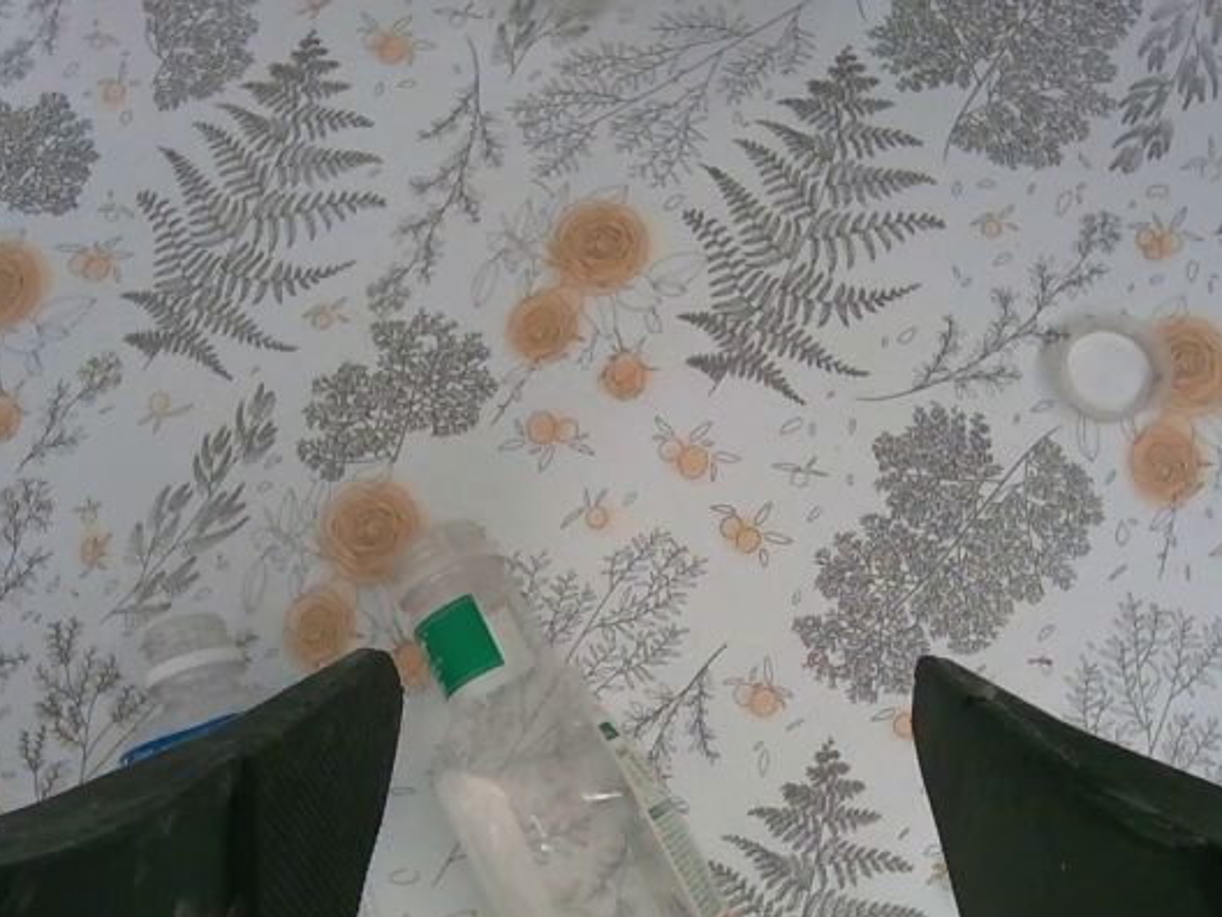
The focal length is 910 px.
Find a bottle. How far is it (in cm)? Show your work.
Pixel: (598, 881)
Edges: (473, 868), (655, 777)
Apparent span = √((655 - 473)² + (868 - 777)²) = 203 px
True span ≈ 7.5 cm
Distance = focal length × true span / apparent span = 910 × 7.5 / 203 = 33.6 cm
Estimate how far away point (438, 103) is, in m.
0.383
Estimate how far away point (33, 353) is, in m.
0.370
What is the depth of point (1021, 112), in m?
0.375
